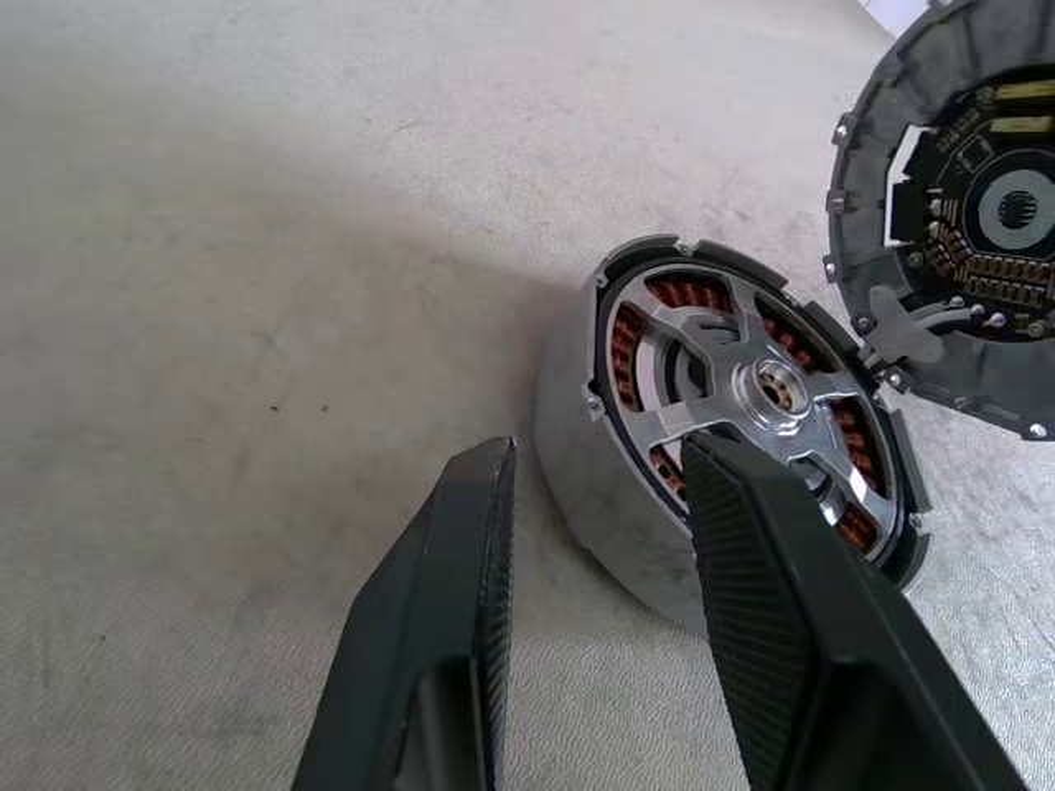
### Seen from the camera, which direction should I sweep my arm to get from the lid over to the central hub: right or left?
A. right
B. left
B

### To slide the central hub toward the lid, which way do I push it, right or left, from the camera's view?
A. left
B. right
B

